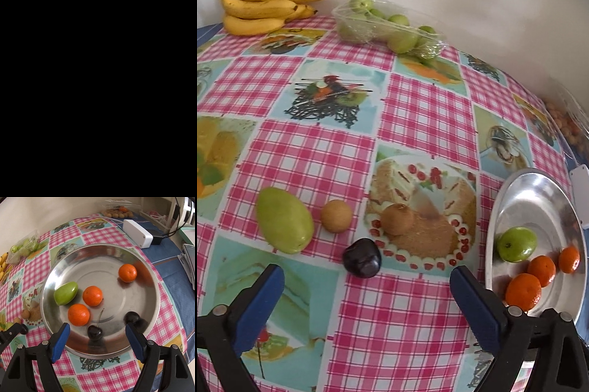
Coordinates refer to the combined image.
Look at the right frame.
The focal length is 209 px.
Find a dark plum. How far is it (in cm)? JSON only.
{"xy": [362, 261], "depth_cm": 14.2}
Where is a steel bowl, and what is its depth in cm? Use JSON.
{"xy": [531, 183], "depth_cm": 19.5}
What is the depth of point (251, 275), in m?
0.144
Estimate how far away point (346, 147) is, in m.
0.193
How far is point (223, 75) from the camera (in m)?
0.209
